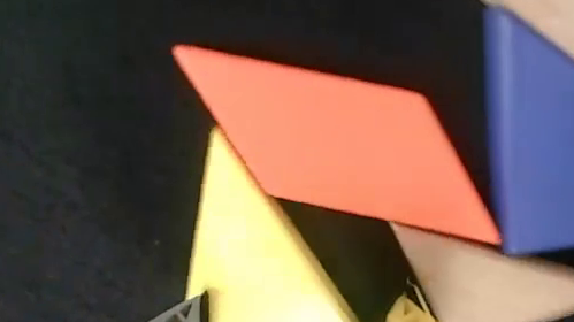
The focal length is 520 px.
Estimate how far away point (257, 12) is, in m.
0.101
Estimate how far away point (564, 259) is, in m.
0.111
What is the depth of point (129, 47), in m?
0.106
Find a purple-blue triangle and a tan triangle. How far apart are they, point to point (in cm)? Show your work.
Purple-blue triangle: pixel (551, 109), depth ≈ 9.5 cm
Tan triangle: pixel (488, 296), depth ≈ 11.0 cm
Difference in the image plane ≈ 3.6 cm
Depth difference = 11.0 − 9.5 = 1.5 cm
Total distance = √(difference in the image plane² + depth difference²) = √(3.6² + 1.5²) = 3.9 cm
